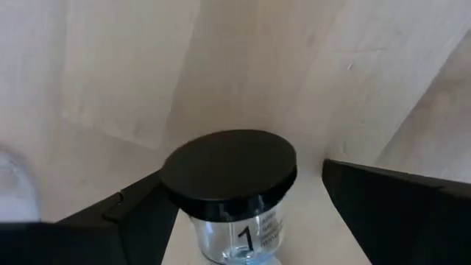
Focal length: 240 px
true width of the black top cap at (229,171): 4 cm
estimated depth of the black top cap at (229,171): 8 cm
